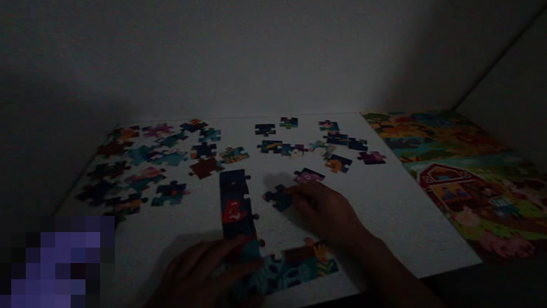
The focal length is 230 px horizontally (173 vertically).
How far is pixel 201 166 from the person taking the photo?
46.3 cm

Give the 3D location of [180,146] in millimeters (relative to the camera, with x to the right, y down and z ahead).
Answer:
(-187, -23, 501)

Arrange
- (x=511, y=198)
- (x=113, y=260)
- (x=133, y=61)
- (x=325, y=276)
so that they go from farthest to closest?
(x=133, y=61)
(x=511, y=198)
(x=113, y=260)
(x=325, y=276)

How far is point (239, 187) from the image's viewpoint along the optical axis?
426 mm

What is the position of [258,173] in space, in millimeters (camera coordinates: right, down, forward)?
(-26, 46, 447)

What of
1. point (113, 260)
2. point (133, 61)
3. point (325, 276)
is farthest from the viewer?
point (133, 61)

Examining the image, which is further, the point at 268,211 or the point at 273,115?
the point at 273,115

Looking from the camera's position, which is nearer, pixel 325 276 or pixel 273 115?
pixel 325 276

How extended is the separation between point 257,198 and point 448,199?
0.342m

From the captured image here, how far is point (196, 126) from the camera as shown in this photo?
55.2 cm

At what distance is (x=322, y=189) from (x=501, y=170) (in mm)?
441

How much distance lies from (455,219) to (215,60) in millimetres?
649

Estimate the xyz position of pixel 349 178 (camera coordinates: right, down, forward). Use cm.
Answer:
(14.4, 6.1, 43.5)

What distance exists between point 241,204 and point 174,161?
0.179 metres

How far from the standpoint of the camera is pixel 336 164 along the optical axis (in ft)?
1.518

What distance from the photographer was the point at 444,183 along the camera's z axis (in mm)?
428

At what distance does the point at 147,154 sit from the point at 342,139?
0.404 metres

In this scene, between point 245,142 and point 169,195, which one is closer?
point 169,195

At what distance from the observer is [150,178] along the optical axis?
0.445 m

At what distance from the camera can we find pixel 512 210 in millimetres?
388

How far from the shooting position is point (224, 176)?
445mm

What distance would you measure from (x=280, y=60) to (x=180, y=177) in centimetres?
41.5

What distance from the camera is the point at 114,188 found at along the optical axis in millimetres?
434
